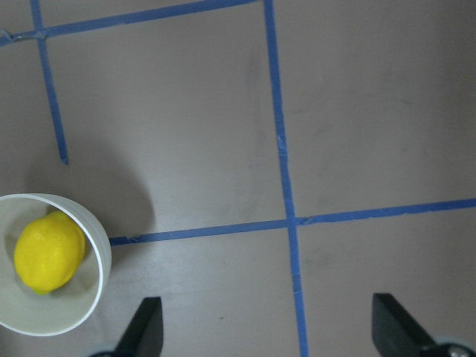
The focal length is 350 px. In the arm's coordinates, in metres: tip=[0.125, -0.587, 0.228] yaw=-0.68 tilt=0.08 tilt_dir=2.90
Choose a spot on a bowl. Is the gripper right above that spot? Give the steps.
Bowl: pixel (32, 314)
Where the gripper would land: (266, 200)
Offset right in the image ≈ -0.260 m
Offset up in the image ≈ -0.119 m
Image right, in the arm's axes = (cos(yaw), sin(yaw)) = (cos(-0.68), sin(-0.68)) = (0.778, -0.629)
Image up, in the arm's axes = (-sin(yaw), cos(yaw)) = (0.629, 0.778)
Move = offset right · image right + offset up · image up = -0.260 · (0.778, -0.629) + (-0.119) · (0.629, 0.778) = (-0.277, 0.071) m
Goal = tip + move = (0.125, -0.587) + (-0.277, 0.071) = (-0.152, -0.516) m
Length of the move = √((-0.277)² + 0.071²) = 0.286 m
Lined up (within 0.02 m)? 0.286 ≥ 0.02, so no
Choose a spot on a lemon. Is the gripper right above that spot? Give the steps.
Lemon: pixel (48, 256)
Where the gripper would land: (266, 200)
Offset right in the image ≈ -0.224 m
Offset up in the image ≈ -0.046 m
Image right, in the arm's axes = (cos(yaw), sin(yaw)) = (cos(-0.68), sin(-0.68)) = (0.778, -0.629)
Image up, in the arm's axes = (-sin(yaw), cos(yaw)) = (0.629, 0.778)
Move = offset right · image right + offset up · image up = -0.224 · (0.778, -0.629) + (-0.046) · (0.629, 0.778) = (-0.203, 0.105) m
Goal = tip + move = (0.125, -0.587) + (-0.203, 0.105) = (-0.078, -0.482) m
Length of the move = √((-0.203)² + 0.105²) = 0.229 m
Lined up (within 0.02 m)? 0.229 ≥ 0.02, so no
